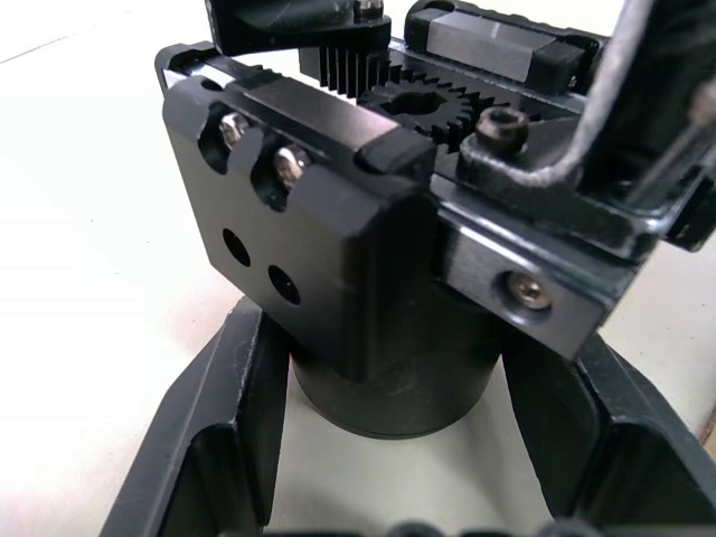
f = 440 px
**Which is farther from the spot the photo was taken from, the point at (309, 465) or the point at (260, 71)?**
the point at (309, 465)

**How far is the point at (530, 408) from where the picture was taken? Round it.**
0.08 m

**How far away from the viewer does the point at (430, 363) sit? Round it.**
0.07 m

